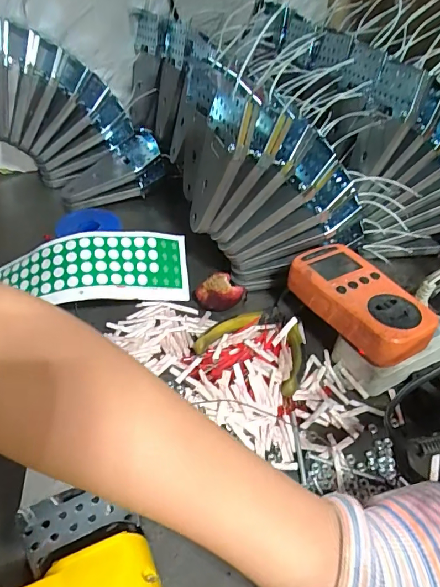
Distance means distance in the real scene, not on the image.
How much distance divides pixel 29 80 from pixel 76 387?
0.452 meters

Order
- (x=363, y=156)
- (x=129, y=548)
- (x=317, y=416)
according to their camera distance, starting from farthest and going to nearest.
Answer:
(x=363, y=156) → (x=317, y=416) → (x=129, y=548)

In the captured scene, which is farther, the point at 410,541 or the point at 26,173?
the point at 26,173

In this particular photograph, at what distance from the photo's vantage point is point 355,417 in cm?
34.7

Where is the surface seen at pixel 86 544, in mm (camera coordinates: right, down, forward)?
(-71, 134, 226)

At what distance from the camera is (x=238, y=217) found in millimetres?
411

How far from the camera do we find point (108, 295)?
39.5 cm

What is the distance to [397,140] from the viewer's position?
40.9 centimetres

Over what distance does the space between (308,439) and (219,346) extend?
110 millimetres

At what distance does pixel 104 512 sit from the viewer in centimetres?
26.2

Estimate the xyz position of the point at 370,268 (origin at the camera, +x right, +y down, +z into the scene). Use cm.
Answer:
(13.8, -2.3, 39.2)

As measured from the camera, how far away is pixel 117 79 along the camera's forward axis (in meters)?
0.608

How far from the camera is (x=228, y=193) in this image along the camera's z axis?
38.6 centimetres

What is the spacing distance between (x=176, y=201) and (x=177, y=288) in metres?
0.178

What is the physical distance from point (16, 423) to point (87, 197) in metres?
0.426

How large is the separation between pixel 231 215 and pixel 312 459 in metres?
0.226

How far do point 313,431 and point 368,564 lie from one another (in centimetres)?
15.1

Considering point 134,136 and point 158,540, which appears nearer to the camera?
point 158,540

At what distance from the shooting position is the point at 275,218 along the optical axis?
0.408 meters

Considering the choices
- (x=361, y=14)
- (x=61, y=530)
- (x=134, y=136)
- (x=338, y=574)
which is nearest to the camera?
(x=338, y=574)

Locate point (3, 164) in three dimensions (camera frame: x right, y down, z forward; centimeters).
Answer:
(-30.4, -18.0, 59.6)

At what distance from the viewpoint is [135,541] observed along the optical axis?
0.764 feet

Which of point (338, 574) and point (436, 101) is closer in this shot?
point (338, 574)
